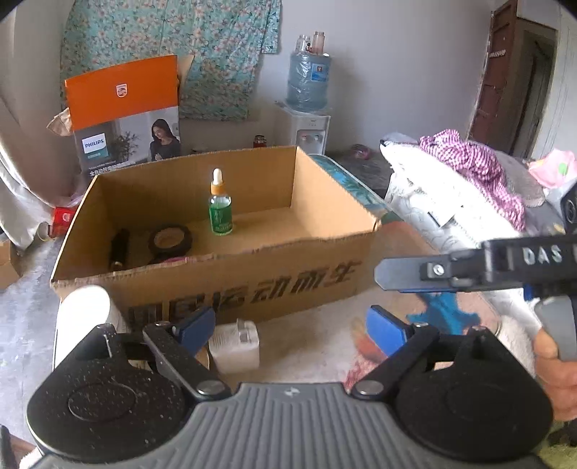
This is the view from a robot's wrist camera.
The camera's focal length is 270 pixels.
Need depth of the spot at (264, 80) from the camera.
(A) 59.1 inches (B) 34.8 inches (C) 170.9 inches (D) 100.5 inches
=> A
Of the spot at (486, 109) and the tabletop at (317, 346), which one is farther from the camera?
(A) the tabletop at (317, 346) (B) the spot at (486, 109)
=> B
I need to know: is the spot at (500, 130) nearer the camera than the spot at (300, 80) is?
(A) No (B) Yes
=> A
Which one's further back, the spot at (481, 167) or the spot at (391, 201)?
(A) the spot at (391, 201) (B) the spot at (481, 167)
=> A
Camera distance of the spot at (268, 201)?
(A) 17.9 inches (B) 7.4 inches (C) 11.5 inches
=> A
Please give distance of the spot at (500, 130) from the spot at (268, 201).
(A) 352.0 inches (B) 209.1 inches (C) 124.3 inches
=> C
